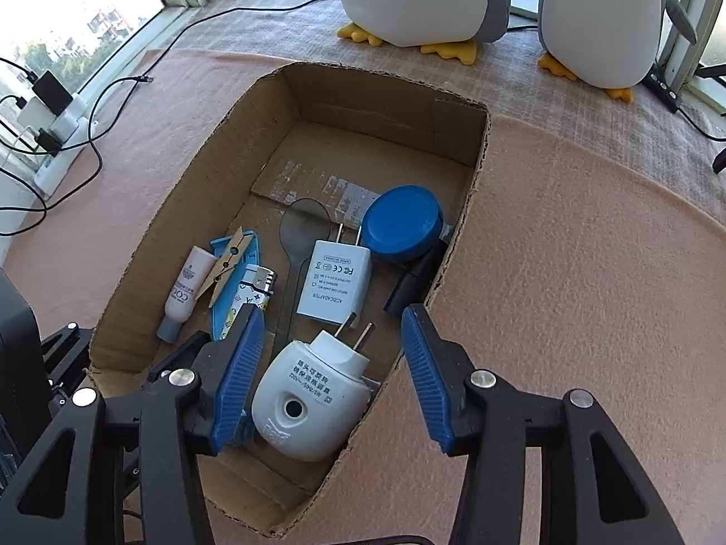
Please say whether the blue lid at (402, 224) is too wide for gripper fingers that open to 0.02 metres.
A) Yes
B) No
A
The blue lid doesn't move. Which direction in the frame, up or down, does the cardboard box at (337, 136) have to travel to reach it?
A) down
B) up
A
